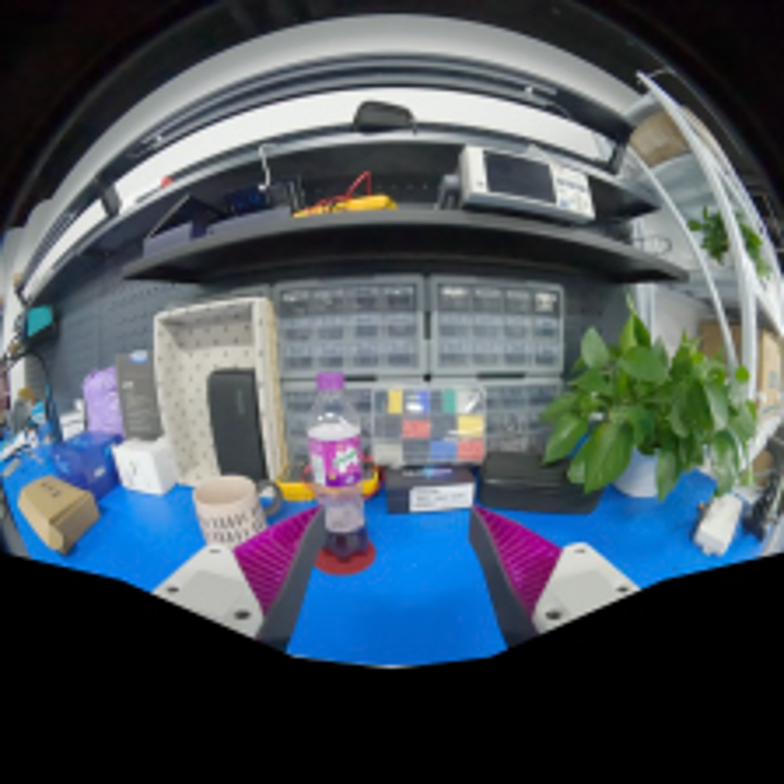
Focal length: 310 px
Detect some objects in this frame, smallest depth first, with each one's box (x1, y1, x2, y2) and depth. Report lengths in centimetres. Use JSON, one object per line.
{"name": "plastic bottle", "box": [308, 371, 368, 560], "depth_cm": 30.6}
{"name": "white mug", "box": [192, 476, 284, 550], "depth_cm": 31.4}
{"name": "black case", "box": [480, 452, 602, 514], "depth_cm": 42.5}
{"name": "small black box", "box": [385, 466, 476, 514], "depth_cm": 45.0}
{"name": "black case", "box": [206, 371, 270, 483], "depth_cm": 46.3}
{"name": "black rectangular box", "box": [116, 350, 164, 441], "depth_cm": 48.9}
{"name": "beige storage bin", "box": [154, 298, 287, 486], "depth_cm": 51.9}

